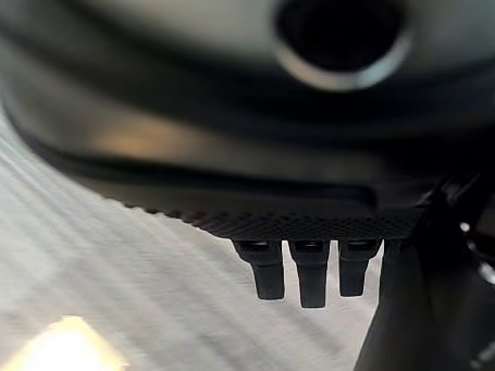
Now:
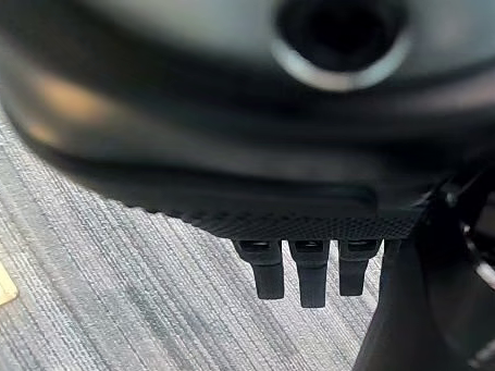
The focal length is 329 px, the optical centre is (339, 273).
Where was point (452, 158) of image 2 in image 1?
on the gripper
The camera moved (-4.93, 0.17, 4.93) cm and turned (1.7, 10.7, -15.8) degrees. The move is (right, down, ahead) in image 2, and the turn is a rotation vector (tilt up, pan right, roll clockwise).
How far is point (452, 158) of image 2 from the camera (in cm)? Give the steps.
In image 1: it moves with the camera, so can't triangulate
Depth: about 5.8 cm
